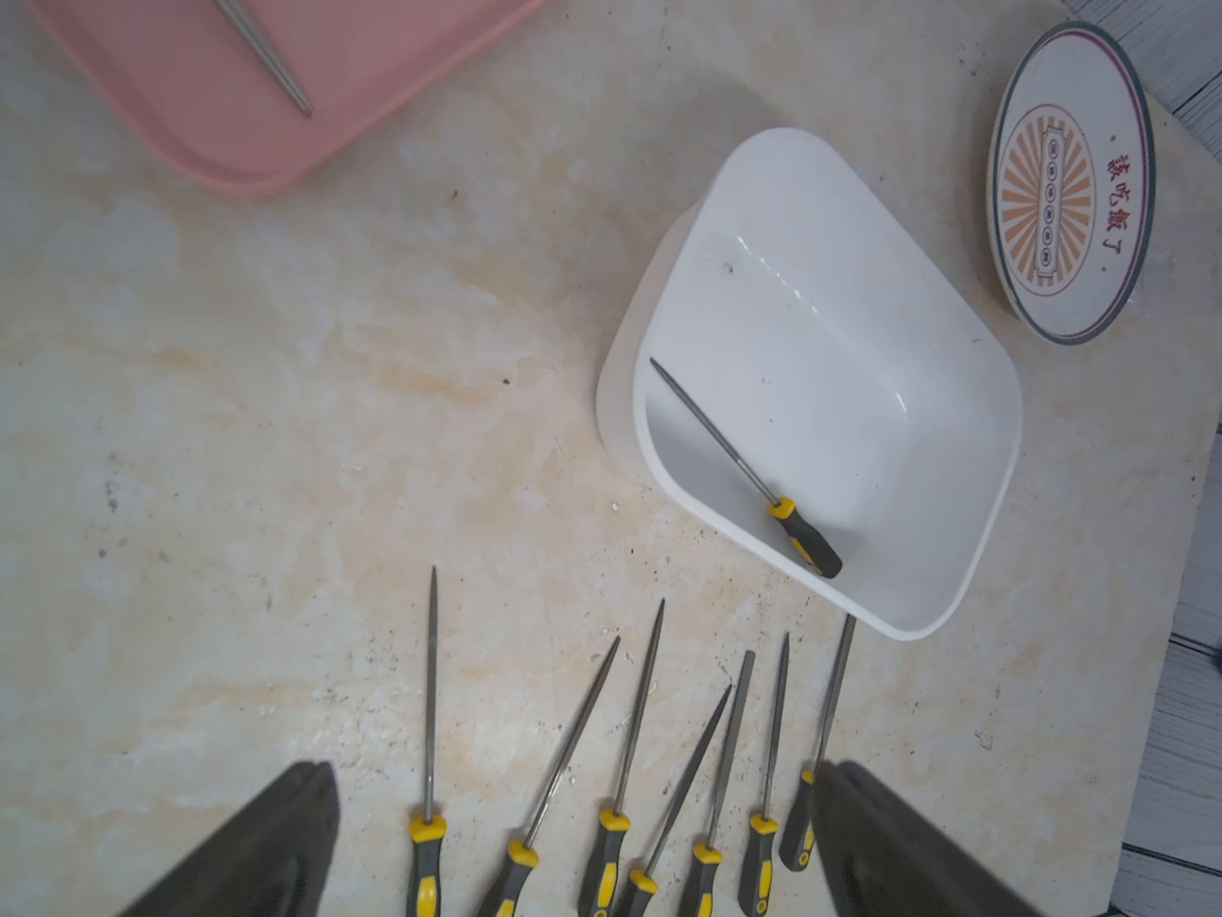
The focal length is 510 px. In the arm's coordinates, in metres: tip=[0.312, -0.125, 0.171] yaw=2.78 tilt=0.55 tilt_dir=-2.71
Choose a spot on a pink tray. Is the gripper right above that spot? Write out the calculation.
Pink tray: at (162, 55)
Spot straight below the gripper: (419, 566)
Error right in the picture ≈ -0.087 m
Error up in the picture ≈ 0.186 m
Picture right, in the arm's axes = (cos(yaw), sin(yaw)) = (cos(2.78), sin(2.78)) = (-0.935, 0.354)
Picture up, in the arm's axes = (-sin(yaw), cos(yaw)) = (-0.354, -0.935)
Move = error right * picture right + error up * picture up = -0.087 * (-0.935, 0.354) + 0.186 * (-0.354, -0.935) = (0.016, -0.205) m
Goal = tip + move = (0.312, -0.125) + (0.016, -0.205) = (0.328, -0.330) m
Length of the move = sqrt(0.016^2 + (-0.205)^2) = 0.206 m
Lined up (within 0.02 m)? 0.206 >= 0.02, so no
